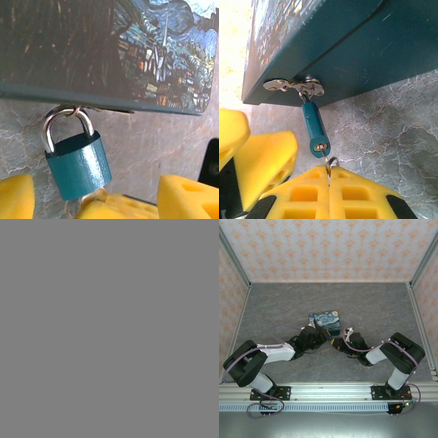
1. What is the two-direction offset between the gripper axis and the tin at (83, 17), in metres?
Move 0.00 meters left and 0.06 meters up to align with the tin at (83, 17).
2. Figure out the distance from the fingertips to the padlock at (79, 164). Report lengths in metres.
approx 0.02 meters
